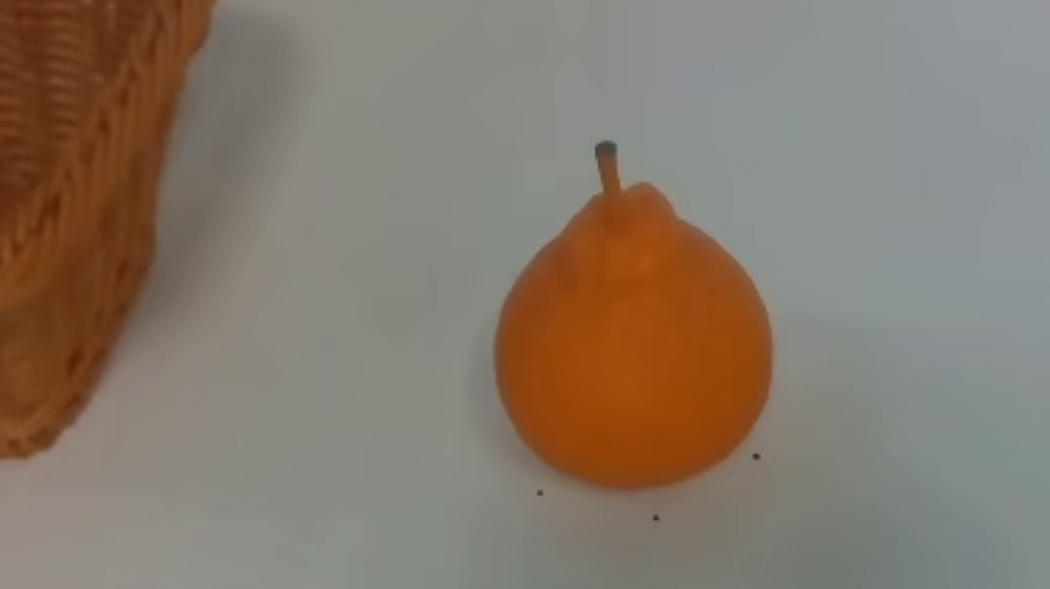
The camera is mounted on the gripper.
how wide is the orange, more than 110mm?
no
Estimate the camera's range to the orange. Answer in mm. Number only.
457
